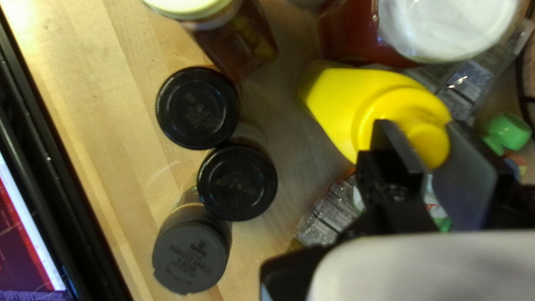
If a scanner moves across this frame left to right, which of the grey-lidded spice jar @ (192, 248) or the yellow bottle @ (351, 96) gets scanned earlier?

the grey-lidded spice jar

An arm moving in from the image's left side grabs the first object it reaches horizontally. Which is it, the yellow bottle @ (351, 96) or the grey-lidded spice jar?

the grey-lidded spice jar

